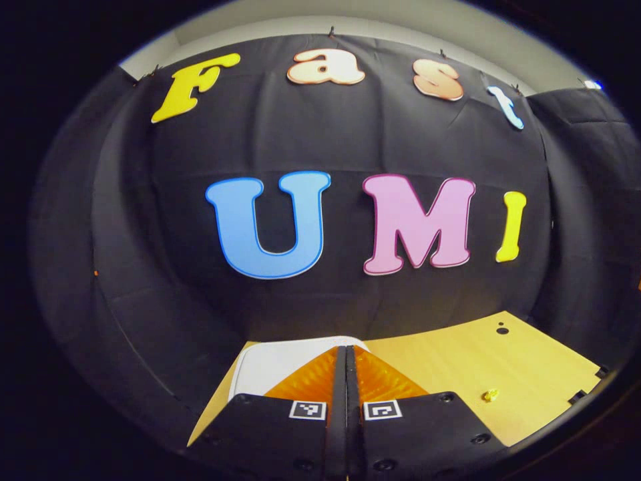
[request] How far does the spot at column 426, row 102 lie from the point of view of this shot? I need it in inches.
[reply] 19.3
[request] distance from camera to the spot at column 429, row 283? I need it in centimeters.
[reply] 62.6
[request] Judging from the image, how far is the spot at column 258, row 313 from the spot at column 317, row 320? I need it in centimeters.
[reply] 20.2
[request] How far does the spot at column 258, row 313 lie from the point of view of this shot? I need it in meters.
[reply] 0.661
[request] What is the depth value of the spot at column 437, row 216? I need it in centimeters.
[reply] 56.0
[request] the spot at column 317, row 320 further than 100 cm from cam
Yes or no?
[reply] No
